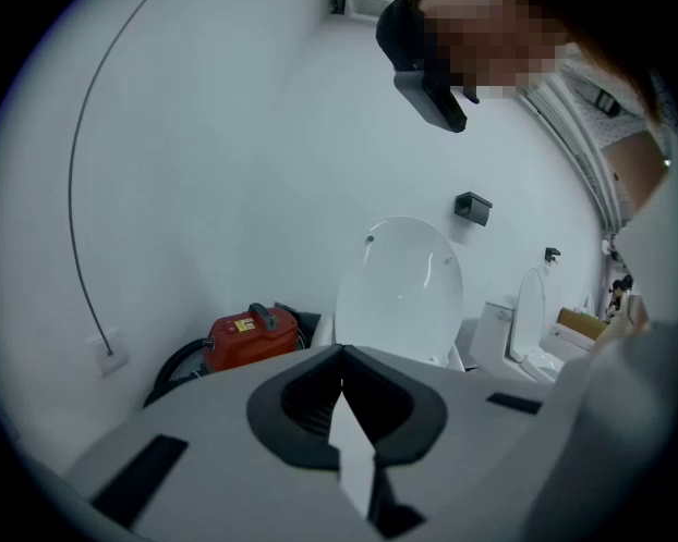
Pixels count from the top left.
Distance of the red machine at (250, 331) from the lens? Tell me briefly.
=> Depth: 42.5 centimeters.
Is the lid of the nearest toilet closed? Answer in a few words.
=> No, it is raised.
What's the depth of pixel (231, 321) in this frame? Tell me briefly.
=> Depth: 44.5 centimeters.
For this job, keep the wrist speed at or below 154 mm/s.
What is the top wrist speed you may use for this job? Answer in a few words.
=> 154 mm/s
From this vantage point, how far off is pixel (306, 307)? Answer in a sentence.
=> I'd say 77.0 centimeters.
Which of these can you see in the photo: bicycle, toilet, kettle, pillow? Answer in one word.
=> Toilet
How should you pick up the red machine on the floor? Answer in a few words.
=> By its top handle, minding the hose.
